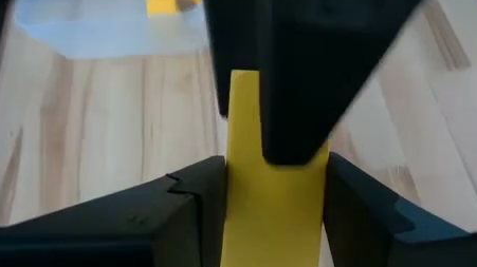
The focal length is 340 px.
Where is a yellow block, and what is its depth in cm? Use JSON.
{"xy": [275, 195], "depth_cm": 9.9}
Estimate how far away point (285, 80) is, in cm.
7.2
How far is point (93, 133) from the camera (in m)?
0.33
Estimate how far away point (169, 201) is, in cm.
6.5
